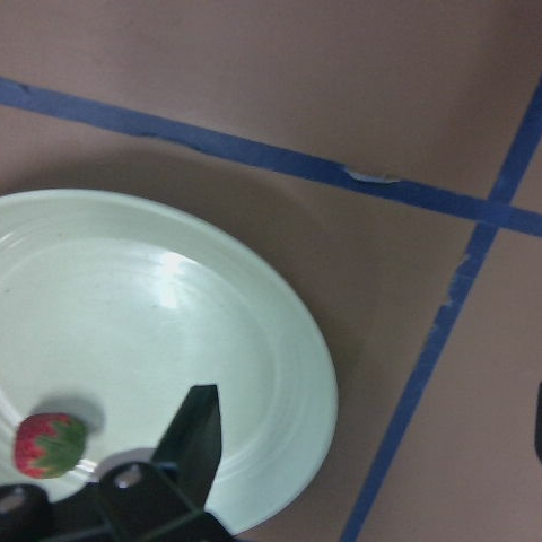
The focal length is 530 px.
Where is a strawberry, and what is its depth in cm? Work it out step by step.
Pixel: (50, 443)
Endpoints: (50, 413), (50, 477)
Apparent span = 477 - 413 = 64 px
Physical span ~ 2.9 cm
Distance from the camera = focal length * physical span / apparent span = 530 * 2.9 / 64 = 24.0 cm
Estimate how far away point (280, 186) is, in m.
0.21
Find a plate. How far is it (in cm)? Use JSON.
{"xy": [112, 302], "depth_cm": 22.6}
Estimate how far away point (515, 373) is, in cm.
25.1
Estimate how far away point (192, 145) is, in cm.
20.2
